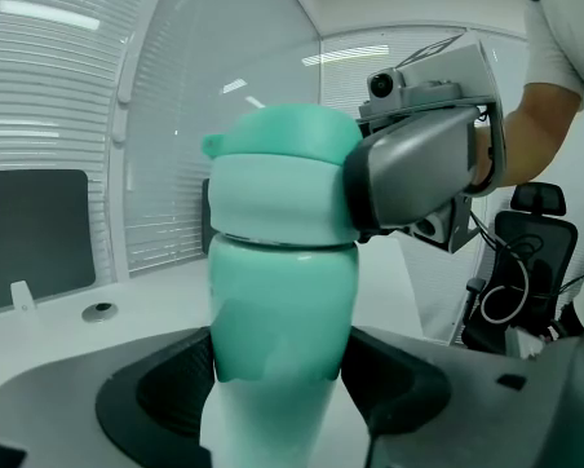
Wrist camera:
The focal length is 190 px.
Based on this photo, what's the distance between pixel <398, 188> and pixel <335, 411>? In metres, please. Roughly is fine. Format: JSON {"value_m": 0.24}
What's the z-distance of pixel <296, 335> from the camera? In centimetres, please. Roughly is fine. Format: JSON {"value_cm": 6}
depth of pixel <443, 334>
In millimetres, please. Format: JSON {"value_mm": 1273}
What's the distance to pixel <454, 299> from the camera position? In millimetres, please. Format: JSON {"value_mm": 1221}
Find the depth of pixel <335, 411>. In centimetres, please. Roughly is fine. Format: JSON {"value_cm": 16}
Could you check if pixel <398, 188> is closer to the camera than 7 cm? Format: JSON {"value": true}
